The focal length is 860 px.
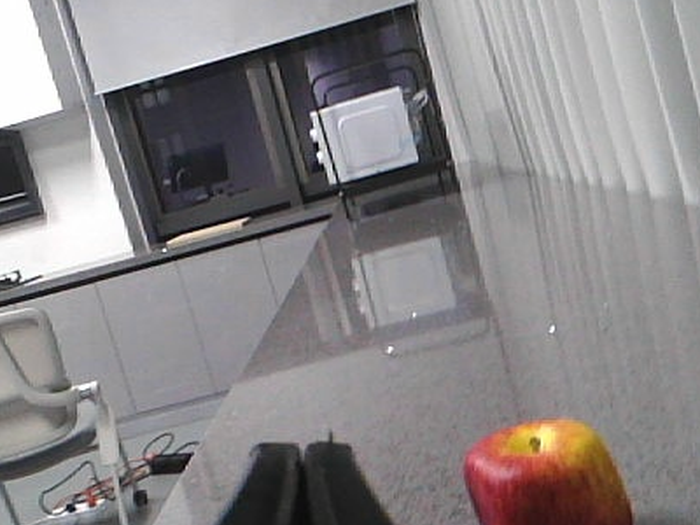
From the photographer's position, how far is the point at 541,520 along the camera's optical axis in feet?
1.247

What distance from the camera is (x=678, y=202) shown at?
143.1cm

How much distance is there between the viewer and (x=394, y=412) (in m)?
0.721

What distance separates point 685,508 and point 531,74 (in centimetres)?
182.9

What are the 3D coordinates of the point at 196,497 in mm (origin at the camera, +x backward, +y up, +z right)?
(-644, -178, -116)

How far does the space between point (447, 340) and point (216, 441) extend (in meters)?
0.275

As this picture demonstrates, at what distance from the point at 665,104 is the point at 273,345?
2.294 feet

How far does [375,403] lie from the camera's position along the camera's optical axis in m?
0.757

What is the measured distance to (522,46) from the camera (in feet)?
7.148

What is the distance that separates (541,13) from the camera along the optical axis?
1896mm

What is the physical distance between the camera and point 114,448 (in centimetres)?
276.1

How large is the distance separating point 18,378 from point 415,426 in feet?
7.438

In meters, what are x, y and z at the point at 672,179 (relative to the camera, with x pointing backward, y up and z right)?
(-1.457, 0.135, 0.525)

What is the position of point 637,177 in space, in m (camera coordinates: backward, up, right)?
(-1.609, 0.153, 0.519)

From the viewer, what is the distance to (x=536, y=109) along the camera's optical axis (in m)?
2.239

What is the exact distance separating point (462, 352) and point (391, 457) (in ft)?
0.820

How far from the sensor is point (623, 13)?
1.413 m

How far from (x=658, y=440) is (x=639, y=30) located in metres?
1.030
